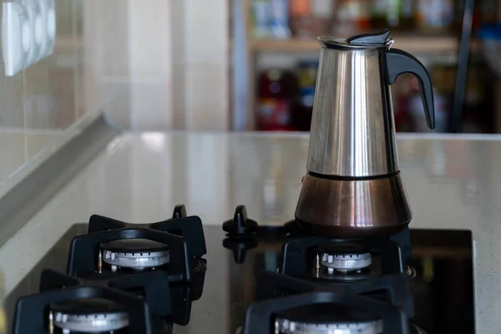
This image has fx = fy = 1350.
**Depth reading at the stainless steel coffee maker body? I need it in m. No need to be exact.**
The depth is 1.4 m.

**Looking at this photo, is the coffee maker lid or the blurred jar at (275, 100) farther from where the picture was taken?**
That would be the blurred jar.

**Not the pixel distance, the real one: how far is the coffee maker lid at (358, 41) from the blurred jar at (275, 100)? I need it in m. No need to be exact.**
I get 1.7 m.

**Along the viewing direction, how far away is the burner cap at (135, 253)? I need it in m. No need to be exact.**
I'd estimate 1.3 m.

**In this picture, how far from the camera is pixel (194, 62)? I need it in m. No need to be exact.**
The camera is 2.2 m from pixel (194, 62).

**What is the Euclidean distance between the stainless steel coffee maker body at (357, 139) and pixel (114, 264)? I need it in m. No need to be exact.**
That's roughly 0.3 m.

